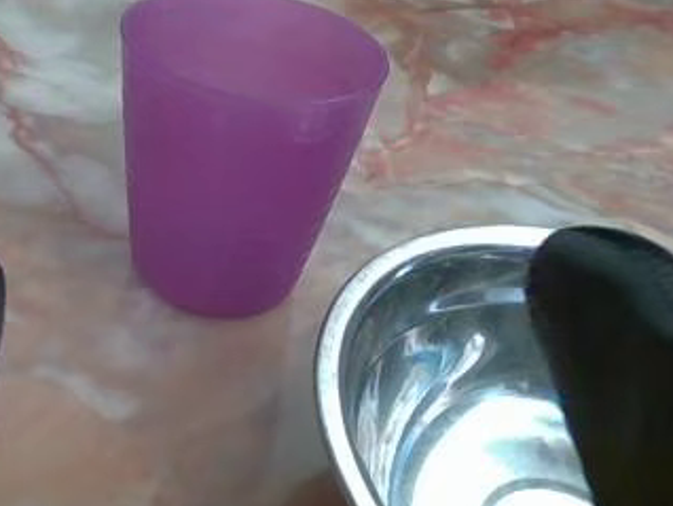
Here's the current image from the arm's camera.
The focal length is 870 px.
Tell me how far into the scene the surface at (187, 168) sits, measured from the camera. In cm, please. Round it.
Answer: approx. 22 cm
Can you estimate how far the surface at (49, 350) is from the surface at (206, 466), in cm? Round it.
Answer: approx. 6 cm
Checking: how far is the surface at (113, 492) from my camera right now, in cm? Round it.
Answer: approx. 20 cm
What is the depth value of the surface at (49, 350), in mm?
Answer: approx. 235 mm
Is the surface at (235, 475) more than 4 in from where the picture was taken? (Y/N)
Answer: Y
